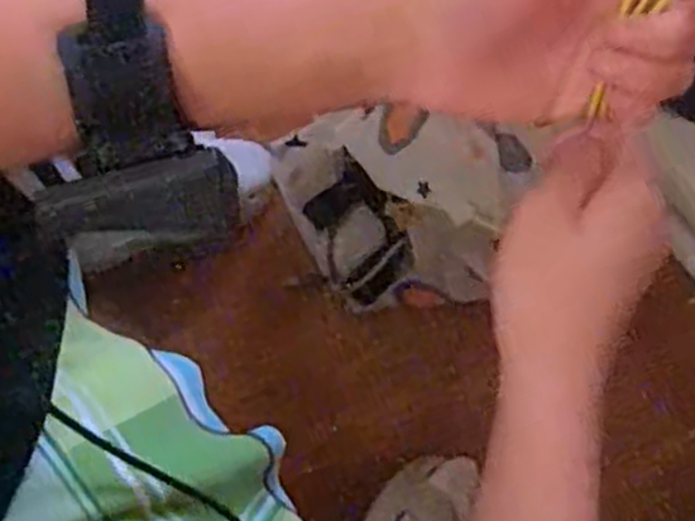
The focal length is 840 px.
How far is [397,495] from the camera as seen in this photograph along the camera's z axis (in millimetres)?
853

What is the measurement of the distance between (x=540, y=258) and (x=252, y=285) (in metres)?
0.622

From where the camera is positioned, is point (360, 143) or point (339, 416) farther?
point (339, 416)

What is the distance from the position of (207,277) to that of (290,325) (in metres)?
0.102

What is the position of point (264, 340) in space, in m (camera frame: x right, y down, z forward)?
(-0.084, 0.083, 0.939)

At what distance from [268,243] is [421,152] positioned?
25.2 cm

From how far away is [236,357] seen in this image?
941 millimetres

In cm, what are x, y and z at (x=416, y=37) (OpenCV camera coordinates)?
(2.7, -8.8, 32.5)

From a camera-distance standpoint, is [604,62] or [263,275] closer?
[604,62]

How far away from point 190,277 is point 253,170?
0.434 ft

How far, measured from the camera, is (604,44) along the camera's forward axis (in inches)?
12.50

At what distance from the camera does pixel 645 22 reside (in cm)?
31.1

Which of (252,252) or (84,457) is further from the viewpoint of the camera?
(252,252)

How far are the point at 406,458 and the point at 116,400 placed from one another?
0.401 m

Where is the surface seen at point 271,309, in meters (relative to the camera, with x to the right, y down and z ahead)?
(-0.078, 0.049, 0.935)

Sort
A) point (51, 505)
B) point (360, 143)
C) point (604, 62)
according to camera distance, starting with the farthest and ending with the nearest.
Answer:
point (360, 143), point (51, 505), point (604, 62)

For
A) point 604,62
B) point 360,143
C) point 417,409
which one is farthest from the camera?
point 417,409

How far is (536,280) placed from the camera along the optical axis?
0.339 meters

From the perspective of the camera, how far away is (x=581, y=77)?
1.089 feet

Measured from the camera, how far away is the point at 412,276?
0.905m

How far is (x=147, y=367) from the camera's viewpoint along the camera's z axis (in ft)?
2.052

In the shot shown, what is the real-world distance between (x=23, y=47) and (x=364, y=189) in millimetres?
613

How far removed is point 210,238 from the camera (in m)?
0.938
